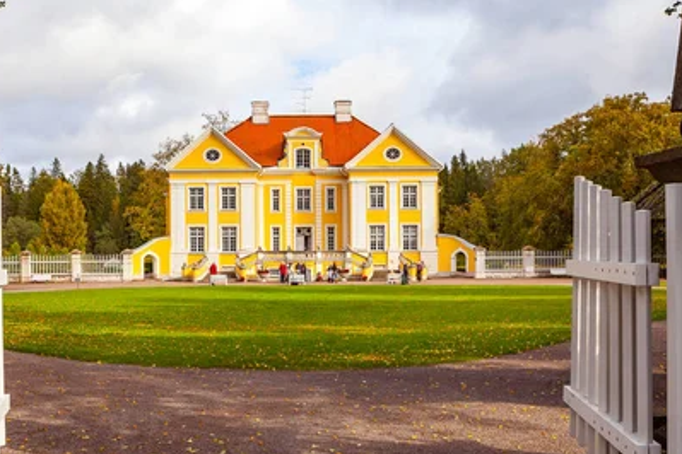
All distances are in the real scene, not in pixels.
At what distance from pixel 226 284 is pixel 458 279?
1421 centimetres

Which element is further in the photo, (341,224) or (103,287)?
(341,224)

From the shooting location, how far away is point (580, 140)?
2136 inches

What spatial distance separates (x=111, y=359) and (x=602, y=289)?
8439 mm

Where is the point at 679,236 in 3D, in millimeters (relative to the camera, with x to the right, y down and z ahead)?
(1604, 45, 3963)

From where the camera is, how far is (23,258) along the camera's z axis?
1885 inches

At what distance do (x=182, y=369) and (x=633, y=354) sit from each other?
23.9 ft

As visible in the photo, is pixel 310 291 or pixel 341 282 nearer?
pixel 310 291

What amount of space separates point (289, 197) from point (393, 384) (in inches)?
1818

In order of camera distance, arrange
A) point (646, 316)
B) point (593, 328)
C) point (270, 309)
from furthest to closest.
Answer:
point (270, 309) → point (593, 328) → point (646, 316)

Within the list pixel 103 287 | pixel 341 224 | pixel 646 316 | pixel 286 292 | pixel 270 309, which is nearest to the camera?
pixel 646 316

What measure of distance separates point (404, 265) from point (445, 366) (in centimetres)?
3490

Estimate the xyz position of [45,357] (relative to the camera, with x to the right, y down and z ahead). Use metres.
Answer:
(-4.34, 1.92, 11.75)

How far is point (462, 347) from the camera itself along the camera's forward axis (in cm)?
1336

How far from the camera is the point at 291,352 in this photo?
1267 cm

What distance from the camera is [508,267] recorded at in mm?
51784

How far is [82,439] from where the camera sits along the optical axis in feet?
21.0

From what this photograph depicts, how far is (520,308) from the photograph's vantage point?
23.6 m

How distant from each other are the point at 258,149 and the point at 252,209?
5.16 m

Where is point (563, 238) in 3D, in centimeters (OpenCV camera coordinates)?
(1381, 70, 5160)

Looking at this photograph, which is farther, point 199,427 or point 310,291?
point 310,291

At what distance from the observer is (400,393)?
870 centimetres

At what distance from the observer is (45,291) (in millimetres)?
38190
